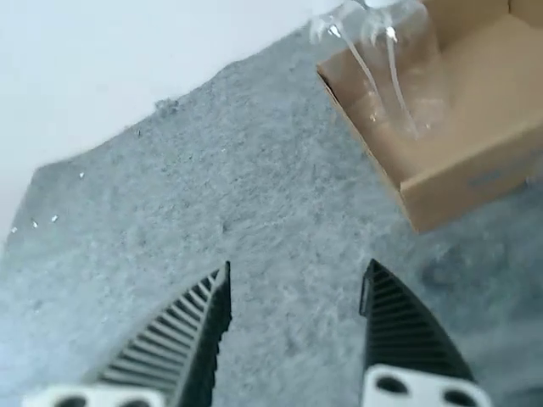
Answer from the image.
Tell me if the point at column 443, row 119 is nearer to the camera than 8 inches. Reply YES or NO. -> NO
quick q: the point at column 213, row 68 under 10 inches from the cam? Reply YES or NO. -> NO
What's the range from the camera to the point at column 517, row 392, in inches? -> 6.8 inches
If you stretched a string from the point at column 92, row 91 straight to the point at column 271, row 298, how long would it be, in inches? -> 19.0 inches
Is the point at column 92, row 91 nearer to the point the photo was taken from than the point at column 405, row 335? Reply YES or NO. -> NO
